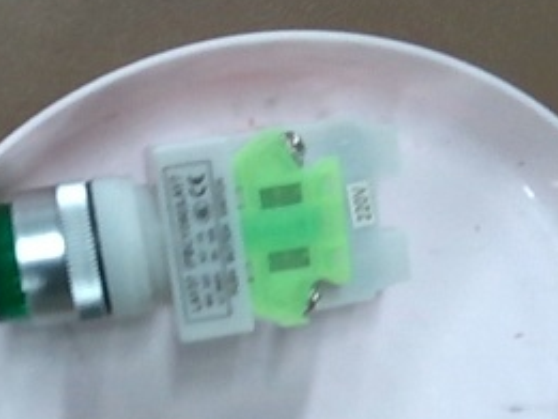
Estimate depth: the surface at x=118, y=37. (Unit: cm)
17.4 cm.
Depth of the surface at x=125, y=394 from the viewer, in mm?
176 mm.
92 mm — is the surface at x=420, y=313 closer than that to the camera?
No.
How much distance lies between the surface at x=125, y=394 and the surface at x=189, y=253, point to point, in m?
0.042 m.
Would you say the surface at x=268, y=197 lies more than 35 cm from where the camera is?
No.
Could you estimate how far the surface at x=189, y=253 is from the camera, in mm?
155 mm.
